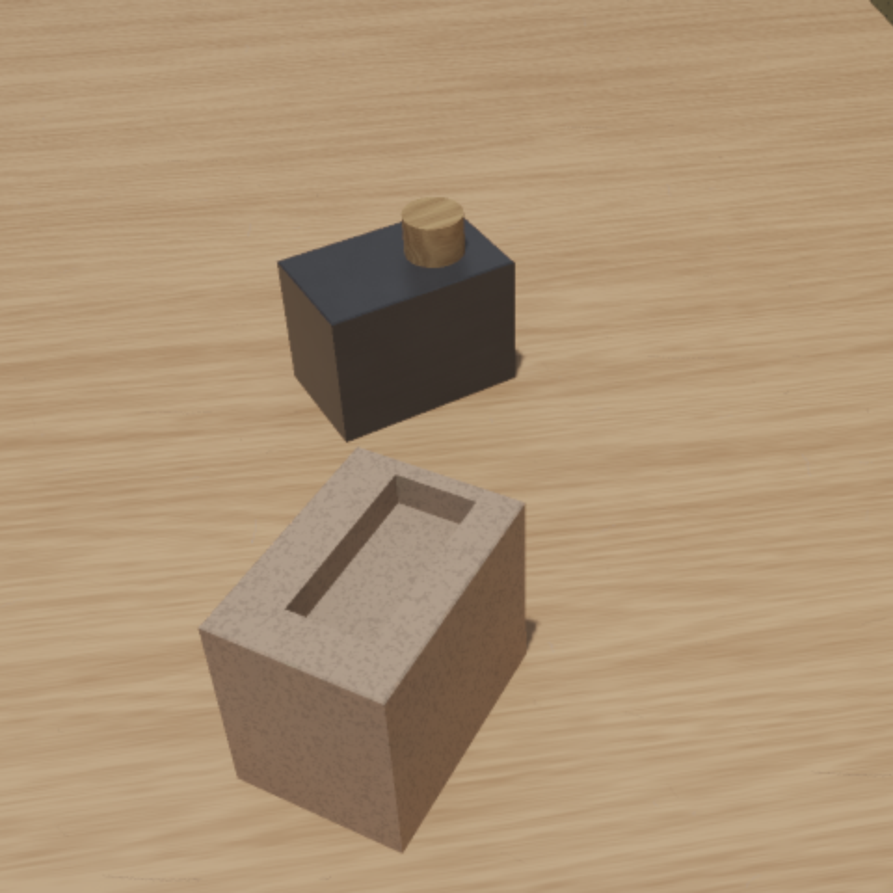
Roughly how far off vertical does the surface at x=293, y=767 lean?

0 degrees

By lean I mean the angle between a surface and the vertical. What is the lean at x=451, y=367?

0 degrees

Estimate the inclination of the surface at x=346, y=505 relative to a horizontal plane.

0 degrees

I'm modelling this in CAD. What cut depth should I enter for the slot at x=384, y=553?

0.9 centimeters

